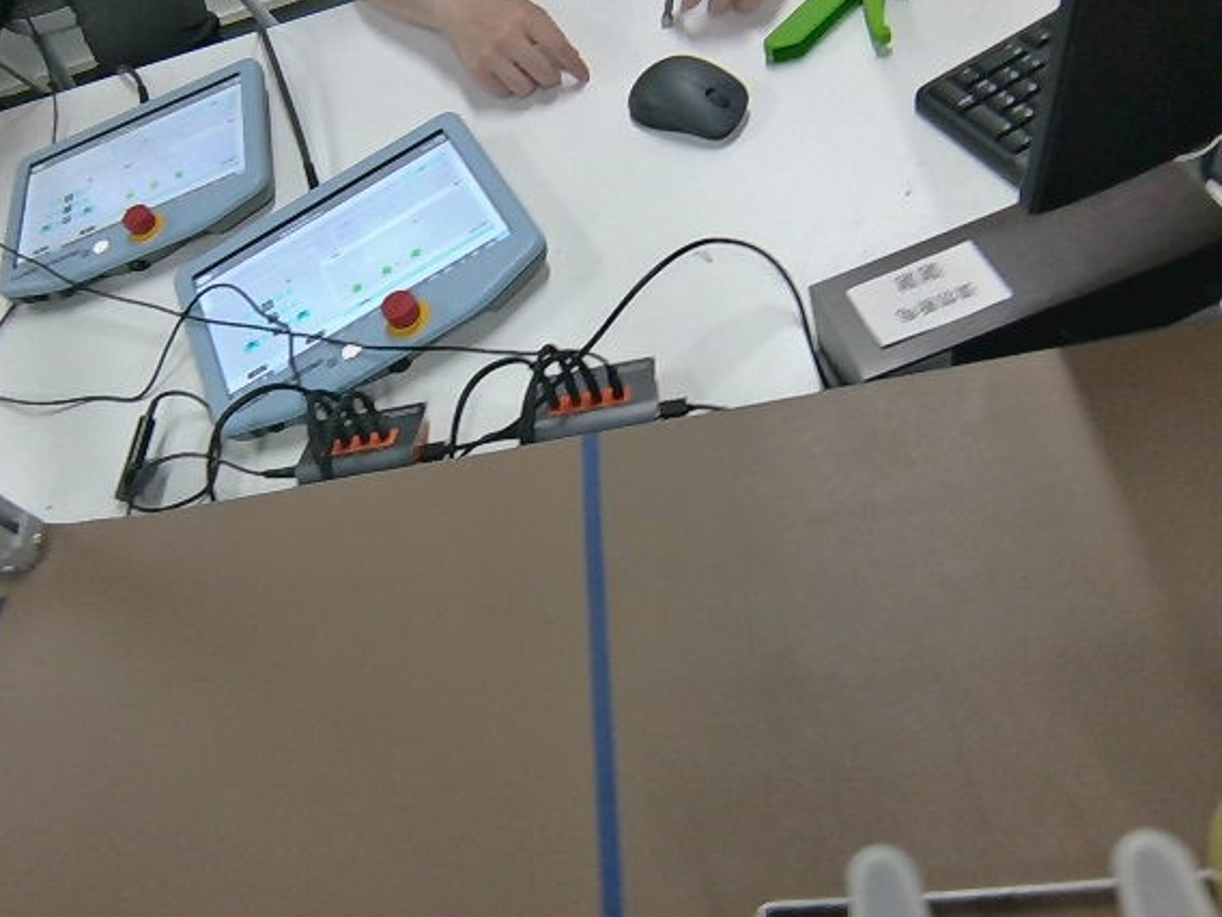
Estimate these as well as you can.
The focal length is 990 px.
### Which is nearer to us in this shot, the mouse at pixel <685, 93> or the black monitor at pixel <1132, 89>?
The black monitor, I think.

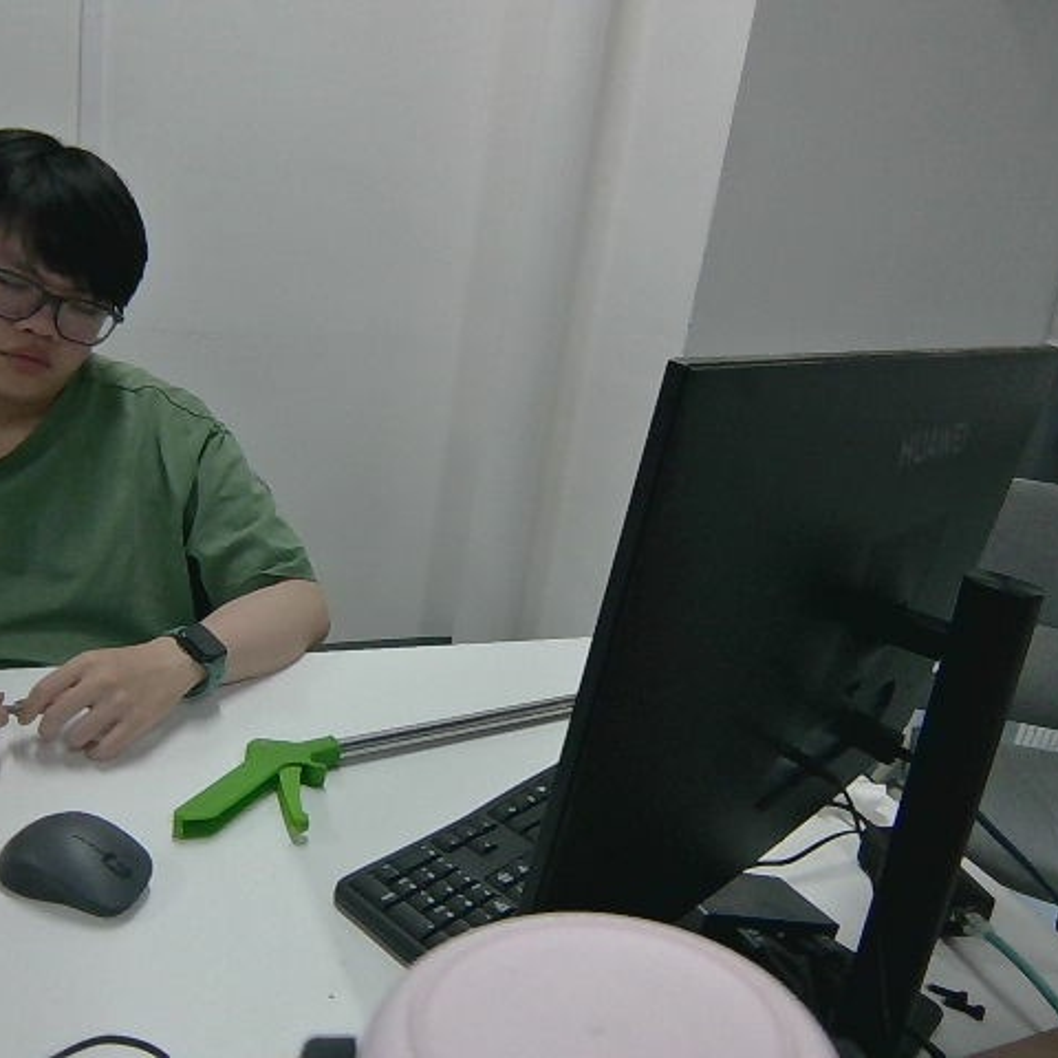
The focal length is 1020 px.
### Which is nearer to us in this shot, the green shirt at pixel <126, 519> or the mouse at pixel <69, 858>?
The mouse, I think.

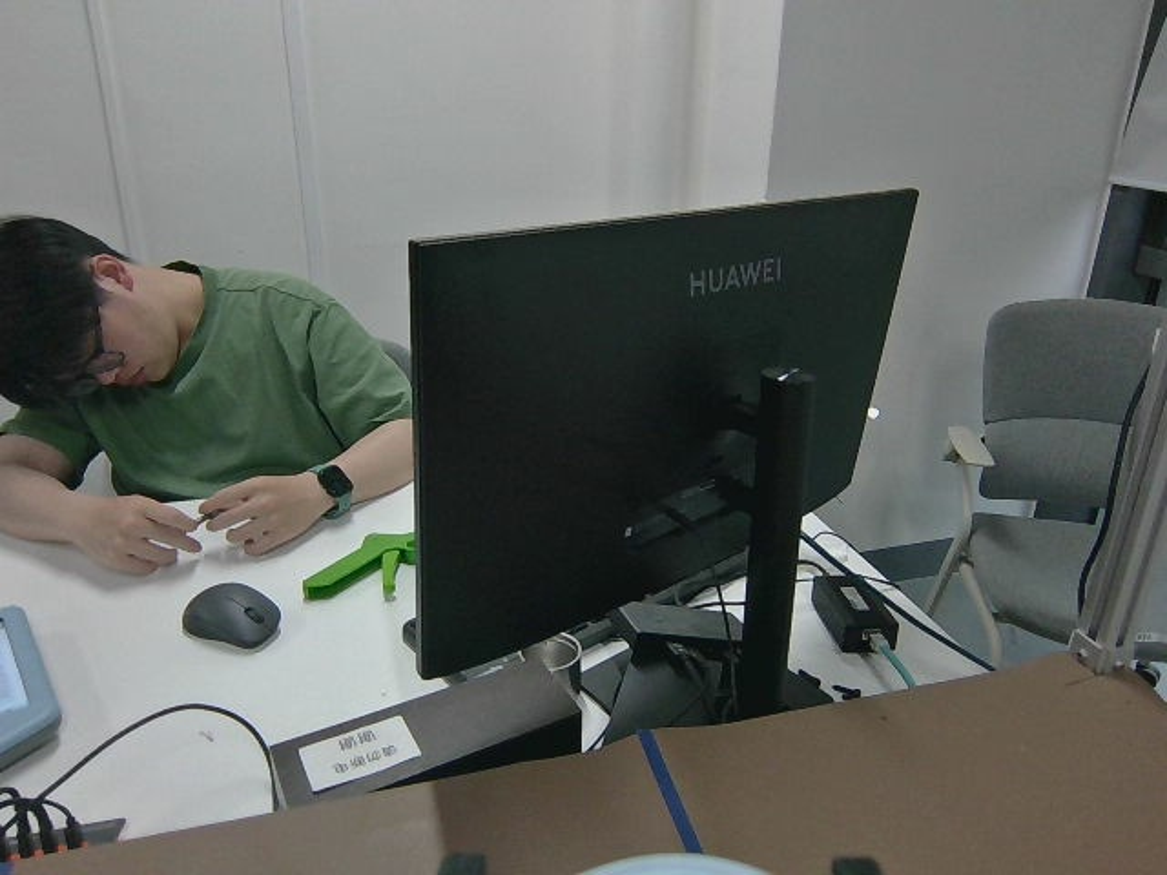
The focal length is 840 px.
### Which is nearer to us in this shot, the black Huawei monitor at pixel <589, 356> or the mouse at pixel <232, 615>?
The black Huawei monitor, I think.

